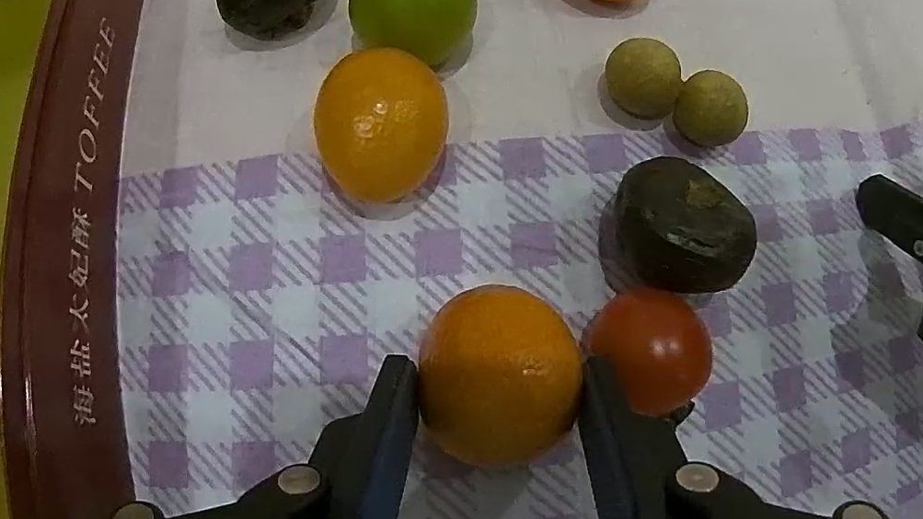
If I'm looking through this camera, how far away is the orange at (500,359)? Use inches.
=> 4.2in
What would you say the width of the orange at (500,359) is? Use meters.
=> 0.033m
